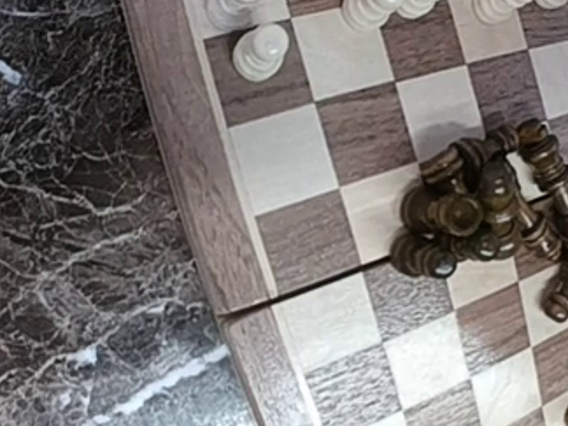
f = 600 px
gripper aperture needed for the pawn at <260, 51>? I need it in millimeters.
About 14 mm
Which sits in front relative to the camera, the board at <390, 381> or the pawn at <260, 51>?
The pawn
